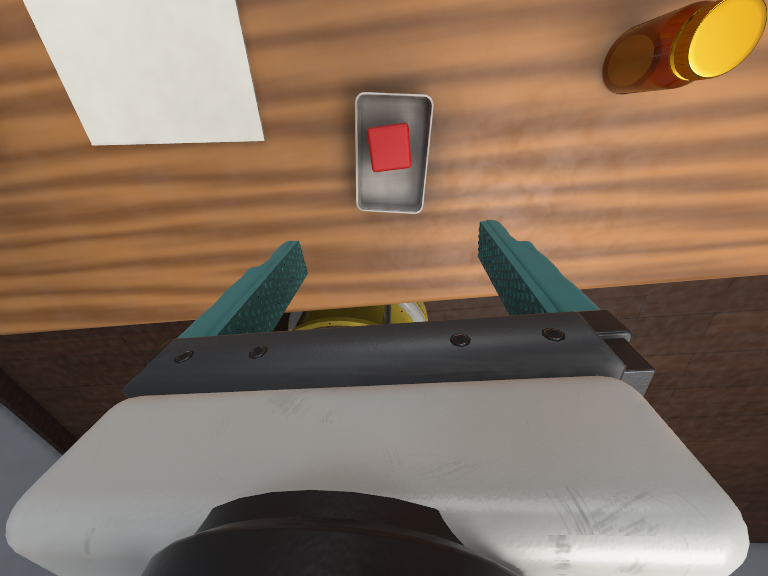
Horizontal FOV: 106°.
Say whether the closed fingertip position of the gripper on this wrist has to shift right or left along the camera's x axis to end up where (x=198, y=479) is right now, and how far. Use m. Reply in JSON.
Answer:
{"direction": "left", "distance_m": 0.033}

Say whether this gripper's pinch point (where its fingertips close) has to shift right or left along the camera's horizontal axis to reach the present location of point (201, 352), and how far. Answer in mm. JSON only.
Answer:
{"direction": "left", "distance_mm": 51}

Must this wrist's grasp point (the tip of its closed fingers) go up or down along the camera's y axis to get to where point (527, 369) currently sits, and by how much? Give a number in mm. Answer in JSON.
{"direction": "down", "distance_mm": 41}

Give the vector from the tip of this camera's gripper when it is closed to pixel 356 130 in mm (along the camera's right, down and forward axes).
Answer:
(-32, -142, 125)

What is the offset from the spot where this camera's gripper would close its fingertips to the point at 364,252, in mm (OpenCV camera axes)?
(-31, -26, 233)

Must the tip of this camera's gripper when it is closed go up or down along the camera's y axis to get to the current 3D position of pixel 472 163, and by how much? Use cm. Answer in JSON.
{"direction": "up", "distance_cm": 12.5}

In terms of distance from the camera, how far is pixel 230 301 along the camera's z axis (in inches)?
4.83

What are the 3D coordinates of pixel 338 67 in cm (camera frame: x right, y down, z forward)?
(-4.9, -23.5, 31.0)

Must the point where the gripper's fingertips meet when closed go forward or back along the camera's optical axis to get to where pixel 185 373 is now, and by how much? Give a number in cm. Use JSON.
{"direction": "back", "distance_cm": 11.3}

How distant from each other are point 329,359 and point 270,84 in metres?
0.368

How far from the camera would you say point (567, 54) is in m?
0.295

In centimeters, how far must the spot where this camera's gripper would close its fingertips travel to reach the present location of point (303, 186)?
24.3

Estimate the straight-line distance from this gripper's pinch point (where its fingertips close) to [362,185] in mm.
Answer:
213

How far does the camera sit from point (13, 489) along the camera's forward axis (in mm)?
1791

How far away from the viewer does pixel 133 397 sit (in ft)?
0.228

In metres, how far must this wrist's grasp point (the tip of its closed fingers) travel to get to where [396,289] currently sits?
0.263

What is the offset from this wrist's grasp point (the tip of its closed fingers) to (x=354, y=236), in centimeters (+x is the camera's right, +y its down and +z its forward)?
(-4.4, -4.7, 22.2)

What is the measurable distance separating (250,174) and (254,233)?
0.080 m

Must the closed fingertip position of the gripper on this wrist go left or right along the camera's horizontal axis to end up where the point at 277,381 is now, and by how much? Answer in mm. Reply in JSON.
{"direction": "left", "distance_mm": 26}

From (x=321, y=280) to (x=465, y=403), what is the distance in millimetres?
408
